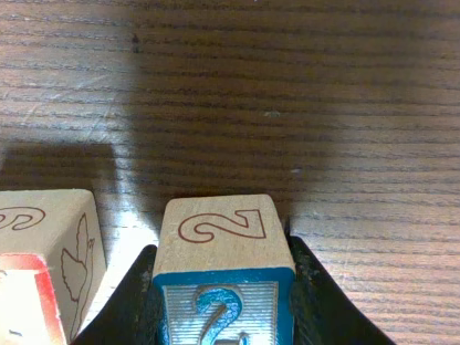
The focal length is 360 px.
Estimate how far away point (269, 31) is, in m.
0.087
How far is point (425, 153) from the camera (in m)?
0.096
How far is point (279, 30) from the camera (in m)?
0.087
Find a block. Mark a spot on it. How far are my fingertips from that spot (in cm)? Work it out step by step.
Where the fingertips would meet: pixel (213, 276), depth ~ 9.5 cm
Block: pixel (223, 265), depth ~ 7.8 cm
Ahead = object depth - fingertip depth = 7.8 - 9.5 = -1.7 cm
Right of the fingertips ~ 0.2 cm
Down from the fingertips ~ -0.8 cm
Distance = sqrt(ahead**2 + right**2 + down**2) = sqrt((-1.7)**2 + 0.2**2 + (-0.8)**2) = 1.9 cm
